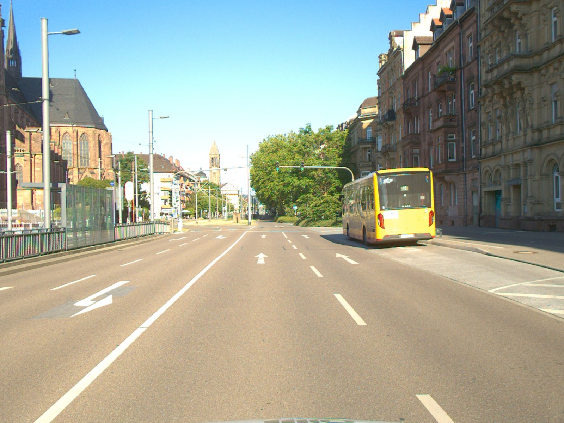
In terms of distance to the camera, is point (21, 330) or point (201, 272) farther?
point (201, 272)

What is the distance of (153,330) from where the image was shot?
24.7ft

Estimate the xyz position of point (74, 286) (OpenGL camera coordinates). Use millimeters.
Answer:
(-4748, -1646, -13044)

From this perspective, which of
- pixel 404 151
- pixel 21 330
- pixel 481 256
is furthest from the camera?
pixel 404 151

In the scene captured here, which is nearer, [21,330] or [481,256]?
[21,330]

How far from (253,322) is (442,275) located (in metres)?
7.30

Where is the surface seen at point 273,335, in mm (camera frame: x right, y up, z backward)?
(-116, -1498, -7203)

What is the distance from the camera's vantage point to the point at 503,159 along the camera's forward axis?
122ft

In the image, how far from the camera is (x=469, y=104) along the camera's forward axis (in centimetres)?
4451

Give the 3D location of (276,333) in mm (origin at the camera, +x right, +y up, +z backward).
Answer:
(-74, -1494, -7331)

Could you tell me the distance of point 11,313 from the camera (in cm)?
954

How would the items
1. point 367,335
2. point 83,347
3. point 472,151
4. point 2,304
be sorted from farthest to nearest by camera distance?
1. point 472,151
2. point 2,304
3. point 367,335
4. point 83,347

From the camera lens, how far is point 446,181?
49.2 m

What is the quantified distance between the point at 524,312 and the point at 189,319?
16.7 feet

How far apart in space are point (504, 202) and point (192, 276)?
28724mm

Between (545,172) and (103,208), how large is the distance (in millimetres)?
24531

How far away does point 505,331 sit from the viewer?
24.5 feet

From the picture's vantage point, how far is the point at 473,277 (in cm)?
1336

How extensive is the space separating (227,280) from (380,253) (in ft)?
34.2

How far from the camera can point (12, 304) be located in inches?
418

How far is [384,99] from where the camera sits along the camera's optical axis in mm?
74222

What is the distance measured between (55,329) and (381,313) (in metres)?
4.78

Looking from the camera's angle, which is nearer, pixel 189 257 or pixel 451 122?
pixel 189 257
